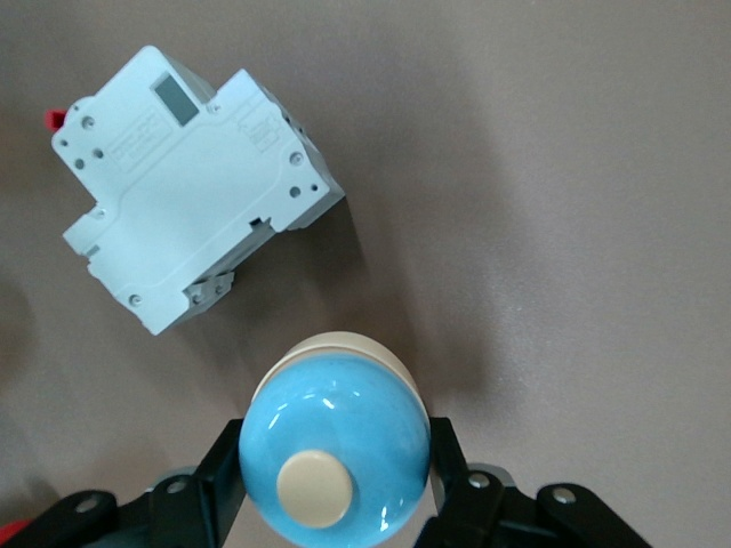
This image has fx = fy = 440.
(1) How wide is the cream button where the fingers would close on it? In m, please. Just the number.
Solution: 0.020
